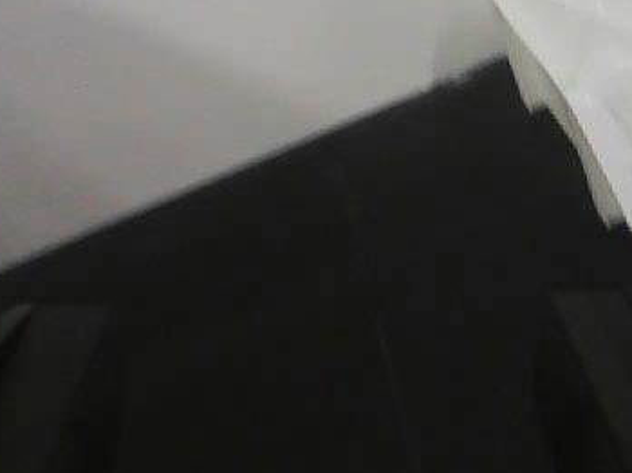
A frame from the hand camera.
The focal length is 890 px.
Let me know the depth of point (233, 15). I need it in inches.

26.4 inches

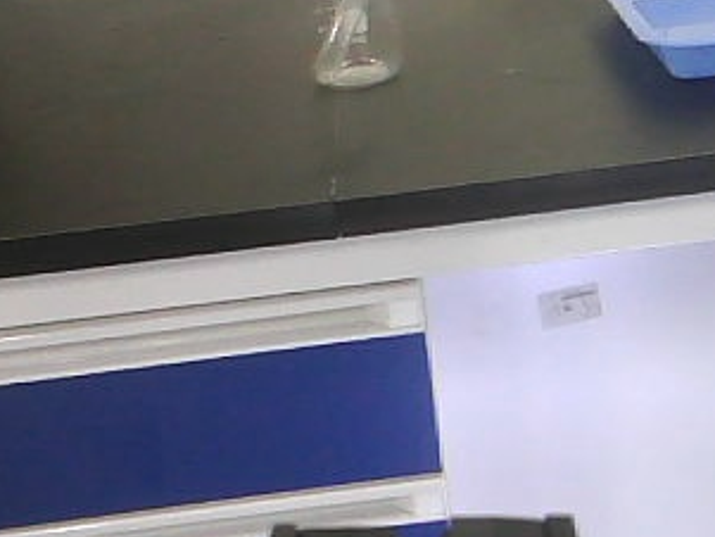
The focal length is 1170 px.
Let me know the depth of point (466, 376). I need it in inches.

45.3 inches

